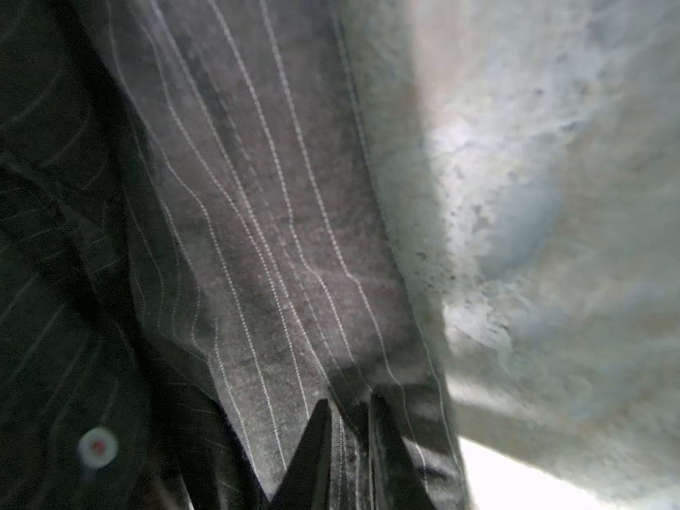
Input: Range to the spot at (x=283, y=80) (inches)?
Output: around 2.4 in
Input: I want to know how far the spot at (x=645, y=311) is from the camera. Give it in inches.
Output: around 1.9 in
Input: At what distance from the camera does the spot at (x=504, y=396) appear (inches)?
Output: around 2.8 in
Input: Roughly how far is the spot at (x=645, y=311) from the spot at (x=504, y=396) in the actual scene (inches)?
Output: around 1.4 in
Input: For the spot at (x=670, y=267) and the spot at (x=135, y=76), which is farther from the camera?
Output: the spot at (x=135, y=76)
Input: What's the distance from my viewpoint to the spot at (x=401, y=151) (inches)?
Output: around 2.4 in
